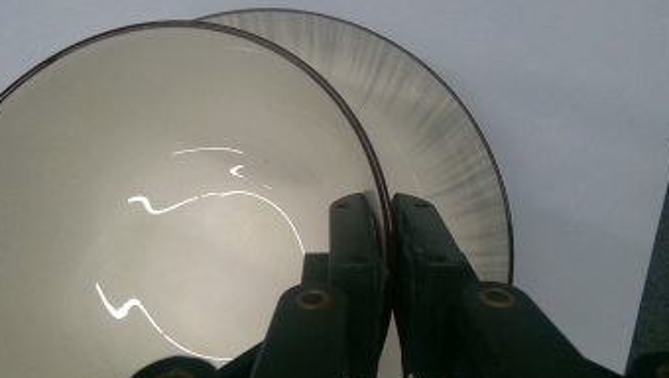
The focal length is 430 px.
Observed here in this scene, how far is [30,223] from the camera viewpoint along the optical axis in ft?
0.406

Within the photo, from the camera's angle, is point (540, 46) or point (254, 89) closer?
point (254, 89)

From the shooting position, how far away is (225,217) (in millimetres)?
152

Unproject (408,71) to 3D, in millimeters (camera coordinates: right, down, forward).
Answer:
(31, -49, 178)

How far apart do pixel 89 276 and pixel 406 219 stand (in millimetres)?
112

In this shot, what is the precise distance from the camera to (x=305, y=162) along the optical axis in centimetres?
13.2

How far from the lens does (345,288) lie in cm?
7.5

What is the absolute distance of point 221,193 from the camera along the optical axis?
0.493 ft

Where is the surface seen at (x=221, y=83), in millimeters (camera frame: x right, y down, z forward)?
(-30, -28, 114)

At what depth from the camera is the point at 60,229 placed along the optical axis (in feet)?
0.433

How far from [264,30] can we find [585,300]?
17.6 cm

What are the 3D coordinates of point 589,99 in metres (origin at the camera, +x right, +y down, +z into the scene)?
(0.109, -0.038, 0.181)

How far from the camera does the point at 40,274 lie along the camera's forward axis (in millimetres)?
129

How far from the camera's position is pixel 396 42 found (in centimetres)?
19.1

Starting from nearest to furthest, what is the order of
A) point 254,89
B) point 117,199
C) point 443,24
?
point 254,89 → point 117,199 → point 443,24

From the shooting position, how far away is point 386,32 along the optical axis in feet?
0.633

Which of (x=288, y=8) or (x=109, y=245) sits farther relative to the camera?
(x=288, y=8)

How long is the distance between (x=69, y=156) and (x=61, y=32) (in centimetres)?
12.1

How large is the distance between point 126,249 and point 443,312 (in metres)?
0.118

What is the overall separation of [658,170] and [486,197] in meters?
0.074

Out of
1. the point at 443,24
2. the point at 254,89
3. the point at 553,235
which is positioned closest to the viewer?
the point at 254,89

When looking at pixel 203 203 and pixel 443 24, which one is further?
pixel 443 24
